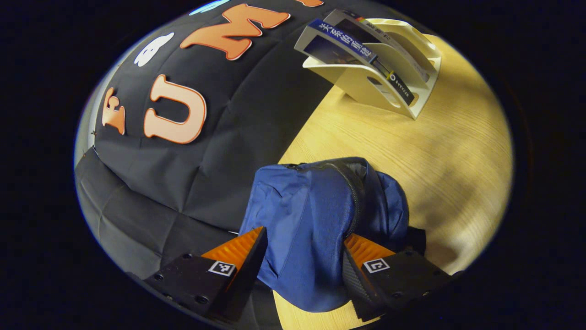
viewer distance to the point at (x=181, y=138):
49.9 cm
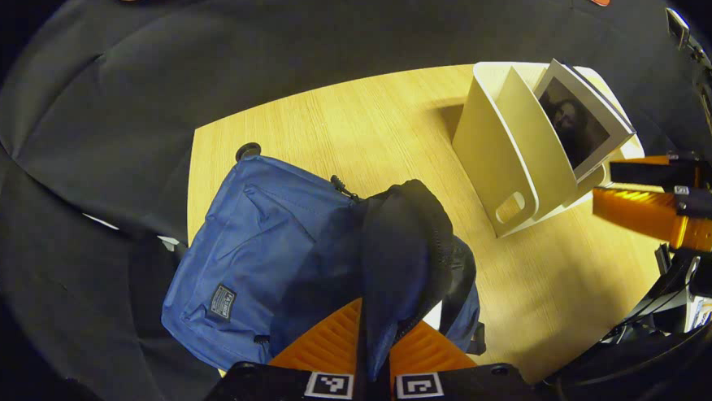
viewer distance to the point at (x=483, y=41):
45.7 cm
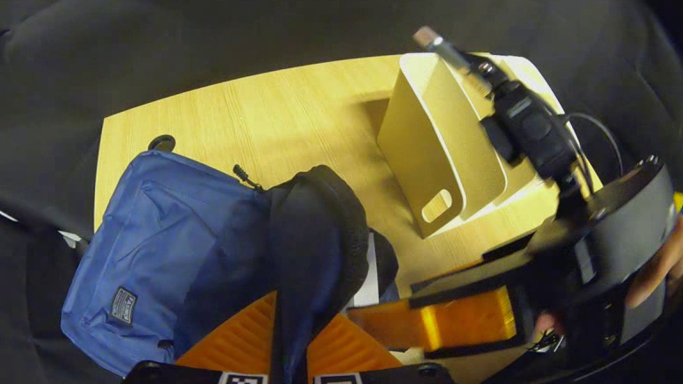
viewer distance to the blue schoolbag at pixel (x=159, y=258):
26.4 cm
